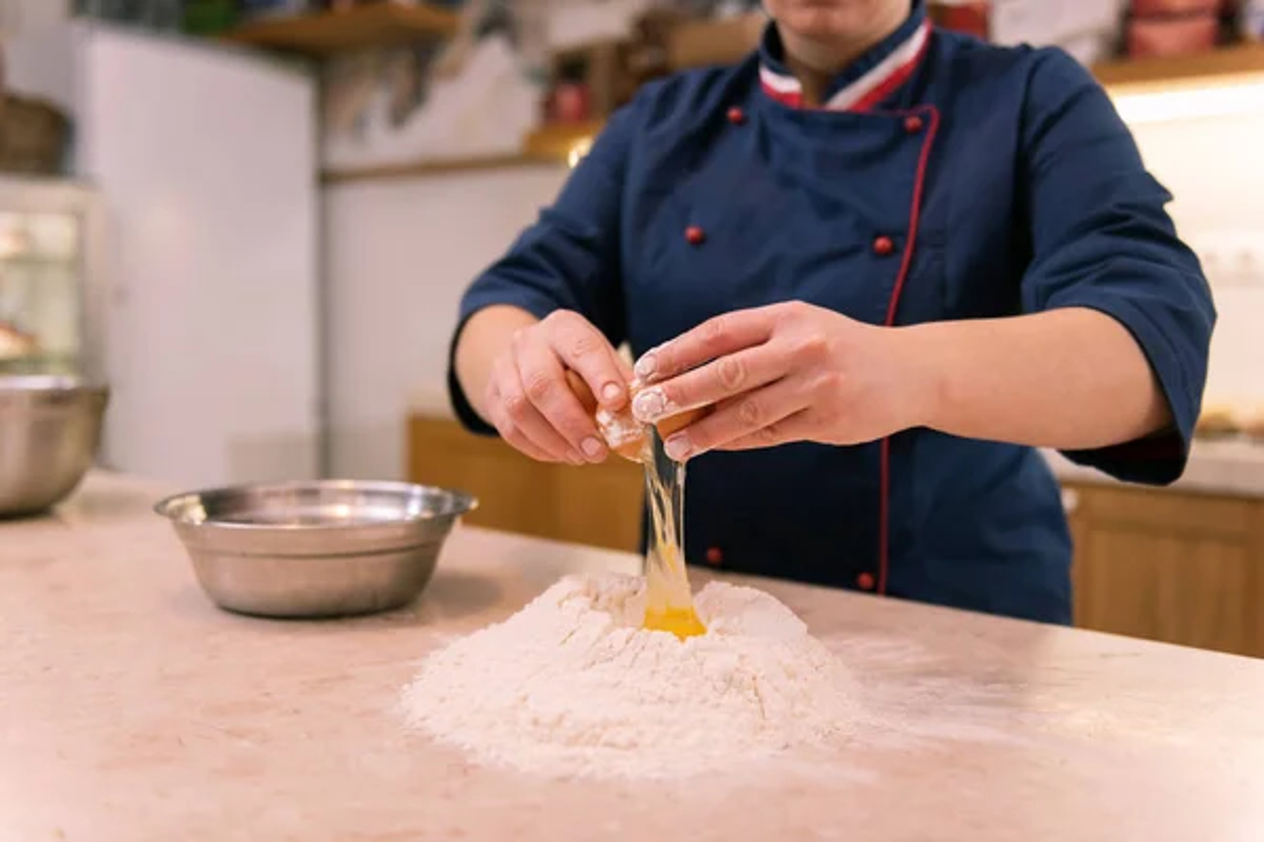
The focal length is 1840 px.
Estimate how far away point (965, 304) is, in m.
1.486
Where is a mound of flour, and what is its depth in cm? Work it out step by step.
Position in the image: (630, 685)
Opposite edges: (403, 697), (850, 680)
Apparent span = sqrt((850 - 403)^2 + (697 - 680)^2) = 447 px
Actual span ≈ 26.1 cm
Depth = focal length * actual span / apparent span = 1840 * 26.1 / 447 = 107.4 cm
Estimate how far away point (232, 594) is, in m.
1.288
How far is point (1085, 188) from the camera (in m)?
1.385
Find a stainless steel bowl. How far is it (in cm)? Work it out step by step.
Position in the image: (317, 544)
Opposite edges: (186, 548), (447, 535)
Apparent span = sqrt((447 - 186)^2 + (548 - 535)^2) = 261 px
Actual span ≈ 18.3 cm
Depth = focal length * actual span / apparent span = 1840 * 18.3 / 261 = 129.0 cm
